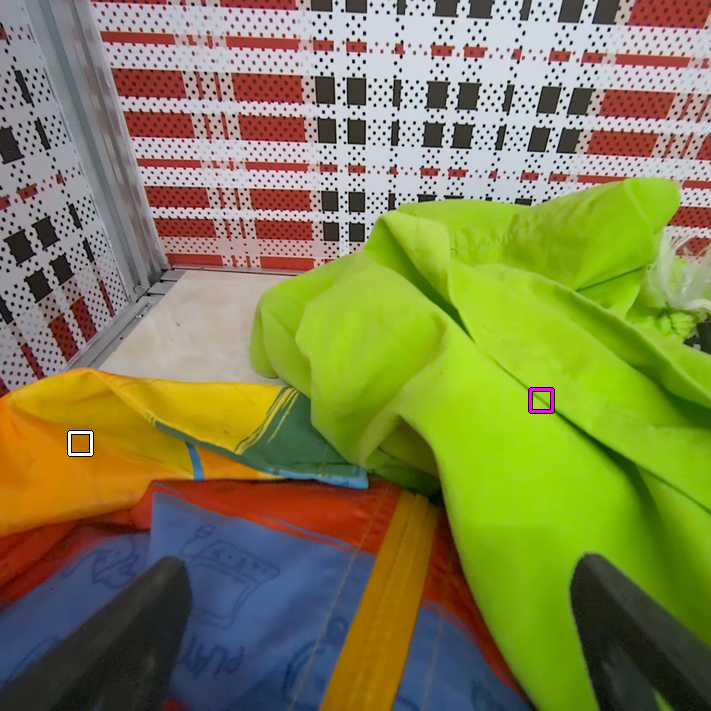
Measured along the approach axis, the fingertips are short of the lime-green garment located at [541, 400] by 2.7 inches.
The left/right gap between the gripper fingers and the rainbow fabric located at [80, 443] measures 4.6 inches left.
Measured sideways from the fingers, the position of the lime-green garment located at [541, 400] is 2.6 inches right.
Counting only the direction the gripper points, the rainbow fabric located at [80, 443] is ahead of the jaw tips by 2.6 inches.
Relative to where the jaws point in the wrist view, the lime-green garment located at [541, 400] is 0.1 inches up.
